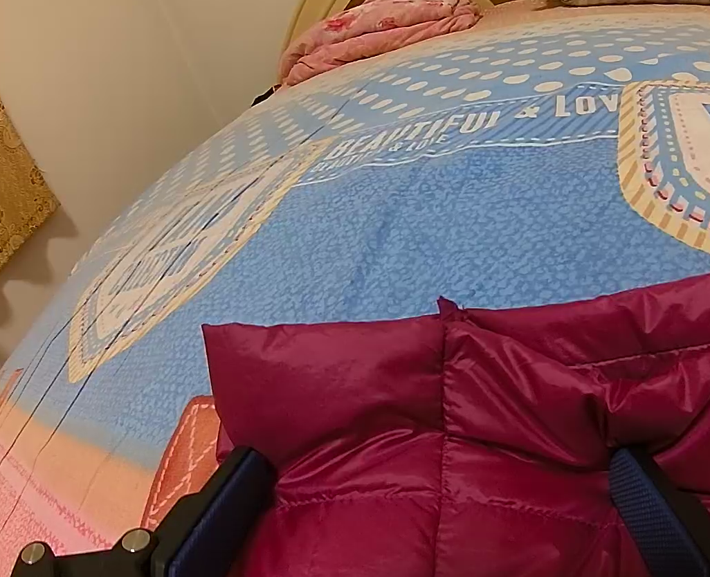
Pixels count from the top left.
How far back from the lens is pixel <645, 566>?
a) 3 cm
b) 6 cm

b

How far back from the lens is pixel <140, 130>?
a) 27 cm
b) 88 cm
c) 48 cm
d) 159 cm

d

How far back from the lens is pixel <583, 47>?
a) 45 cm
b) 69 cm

a

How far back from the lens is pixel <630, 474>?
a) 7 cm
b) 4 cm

a

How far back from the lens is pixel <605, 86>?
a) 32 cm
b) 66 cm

a

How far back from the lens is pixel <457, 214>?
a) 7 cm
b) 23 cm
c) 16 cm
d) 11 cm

b

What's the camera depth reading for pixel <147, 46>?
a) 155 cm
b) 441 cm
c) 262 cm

a

